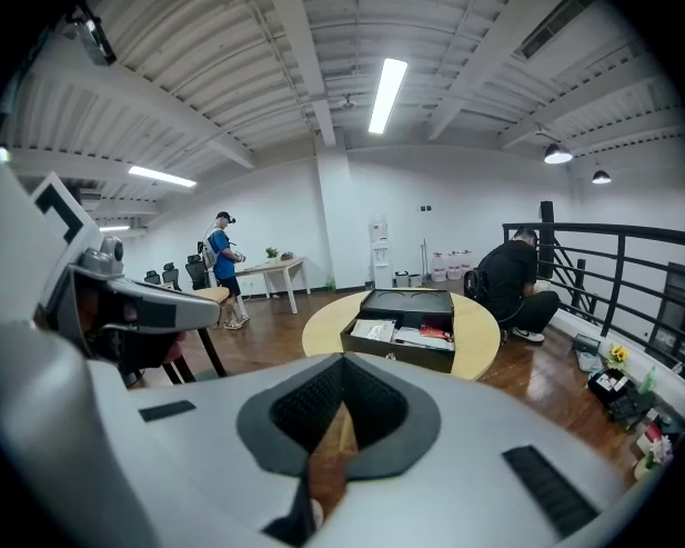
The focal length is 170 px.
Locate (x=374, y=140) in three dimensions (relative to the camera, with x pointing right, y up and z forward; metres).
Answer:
(0.600, 2.445, 2.571)

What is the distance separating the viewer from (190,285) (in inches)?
134.79

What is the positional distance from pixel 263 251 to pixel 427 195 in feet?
10.991

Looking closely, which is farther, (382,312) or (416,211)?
(416,211)

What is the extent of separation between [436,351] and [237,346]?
208.3 centimetres

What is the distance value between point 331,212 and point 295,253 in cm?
104.5

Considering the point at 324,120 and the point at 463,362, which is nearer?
the point at 463,362

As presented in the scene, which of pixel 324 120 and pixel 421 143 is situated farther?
pixel 421 143

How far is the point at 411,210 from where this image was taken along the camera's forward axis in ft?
9.250

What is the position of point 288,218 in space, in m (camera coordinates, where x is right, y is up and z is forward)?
(-1.034, 1.058, 3.013)

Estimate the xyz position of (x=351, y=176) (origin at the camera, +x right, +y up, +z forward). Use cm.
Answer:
(16.5, 176.7, 277.2)

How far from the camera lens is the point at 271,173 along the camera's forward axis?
282.3 centimetres

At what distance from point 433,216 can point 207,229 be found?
15.651ft

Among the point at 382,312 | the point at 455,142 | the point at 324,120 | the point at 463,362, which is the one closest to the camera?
the point at 463,362

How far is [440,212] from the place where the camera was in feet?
9.099

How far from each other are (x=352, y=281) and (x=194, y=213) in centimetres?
396.5

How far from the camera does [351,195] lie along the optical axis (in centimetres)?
270.0

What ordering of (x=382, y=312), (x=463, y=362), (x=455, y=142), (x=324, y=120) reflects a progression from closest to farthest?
(x=463, y=362)
(x=382, y=312)
(x=324, y=120)
(x=455, y=142)

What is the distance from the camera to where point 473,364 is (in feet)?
0.854

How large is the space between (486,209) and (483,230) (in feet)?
1.438

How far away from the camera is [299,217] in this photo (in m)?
3.001

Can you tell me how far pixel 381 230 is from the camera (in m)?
2.720

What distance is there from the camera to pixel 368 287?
3104mm
